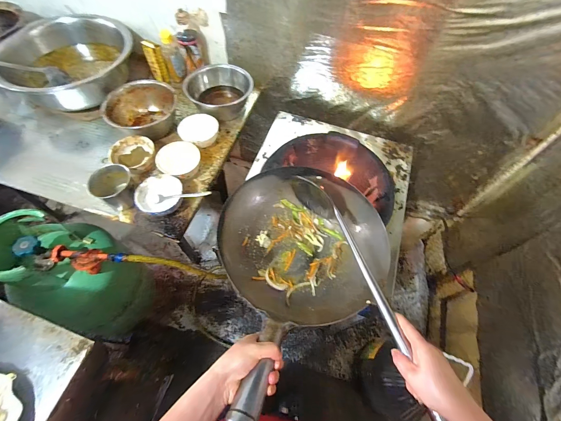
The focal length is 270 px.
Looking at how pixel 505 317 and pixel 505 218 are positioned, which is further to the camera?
pixel 505 218

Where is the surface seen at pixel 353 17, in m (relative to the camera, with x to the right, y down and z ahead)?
(0.180, -0.473, 0.675)

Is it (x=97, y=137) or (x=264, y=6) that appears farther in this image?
(x=97, y=137)

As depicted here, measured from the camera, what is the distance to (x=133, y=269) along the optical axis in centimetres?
101.5

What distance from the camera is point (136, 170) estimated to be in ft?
2.316

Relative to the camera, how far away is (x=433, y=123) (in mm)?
854

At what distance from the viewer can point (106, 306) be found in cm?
94.7

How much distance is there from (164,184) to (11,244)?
17.24 inches

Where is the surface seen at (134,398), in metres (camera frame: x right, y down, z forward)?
(-0.554, 0.711, 1.040)

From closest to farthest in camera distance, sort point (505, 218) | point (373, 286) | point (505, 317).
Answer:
point (373, 286) → point (505, 317) → point (505, 218)

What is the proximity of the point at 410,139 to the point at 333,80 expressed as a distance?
1.103 ft

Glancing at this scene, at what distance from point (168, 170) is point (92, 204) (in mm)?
216

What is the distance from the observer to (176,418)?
31.5 centimetres

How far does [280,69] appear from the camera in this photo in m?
0.874

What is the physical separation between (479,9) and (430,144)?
410 mm

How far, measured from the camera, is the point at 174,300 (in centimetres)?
123.3

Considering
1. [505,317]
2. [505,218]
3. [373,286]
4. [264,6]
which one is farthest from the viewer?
[505,218]

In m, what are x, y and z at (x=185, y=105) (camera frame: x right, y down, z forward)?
(-0.310, -0.341, 0.893)

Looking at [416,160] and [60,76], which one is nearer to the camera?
[60,76]

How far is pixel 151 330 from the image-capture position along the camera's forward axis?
1144mm

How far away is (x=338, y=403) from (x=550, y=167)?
1093mm

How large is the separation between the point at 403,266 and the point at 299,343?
2.072ft

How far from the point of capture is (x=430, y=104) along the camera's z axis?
2.618 ft
